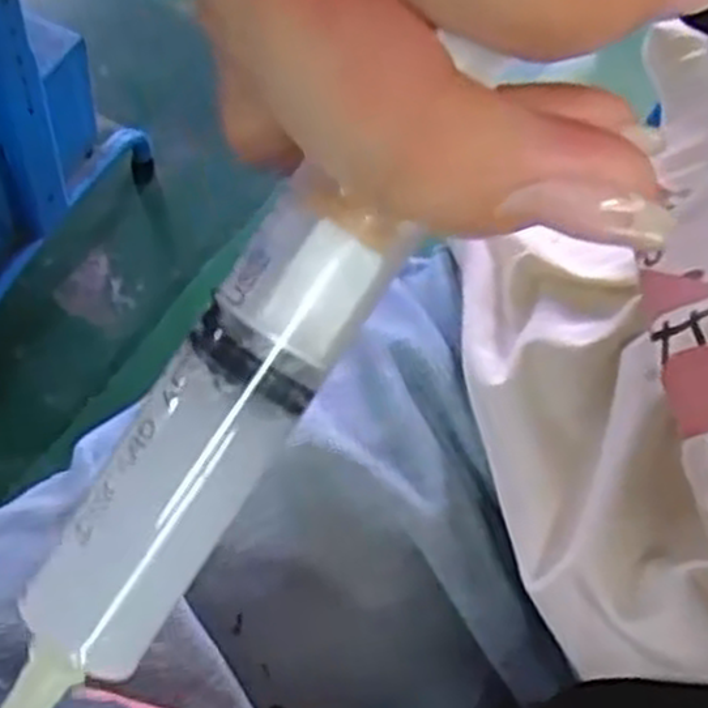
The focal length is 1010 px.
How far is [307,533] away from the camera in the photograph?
0.34 meters

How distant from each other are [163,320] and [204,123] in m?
0.30

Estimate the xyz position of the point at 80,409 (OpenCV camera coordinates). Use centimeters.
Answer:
(-30.3, 6.1, 108.1)

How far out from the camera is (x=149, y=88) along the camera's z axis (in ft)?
4.44

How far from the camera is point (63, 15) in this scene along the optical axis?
1.34 metres

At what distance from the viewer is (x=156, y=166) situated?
1220 millimetres

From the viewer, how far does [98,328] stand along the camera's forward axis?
3.650 feet

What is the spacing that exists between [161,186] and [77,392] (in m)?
0.30

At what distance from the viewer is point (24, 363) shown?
1.07 meters

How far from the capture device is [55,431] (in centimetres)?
106.6

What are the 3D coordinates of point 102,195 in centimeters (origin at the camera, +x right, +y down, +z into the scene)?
(-30.5, -19.2, 117.7)

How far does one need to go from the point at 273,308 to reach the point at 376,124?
0.083 feet

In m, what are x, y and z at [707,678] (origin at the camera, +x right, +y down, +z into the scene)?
(0.088, 0.083, 0.291)

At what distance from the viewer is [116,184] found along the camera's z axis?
3.888ft

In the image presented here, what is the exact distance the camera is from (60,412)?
1.07m
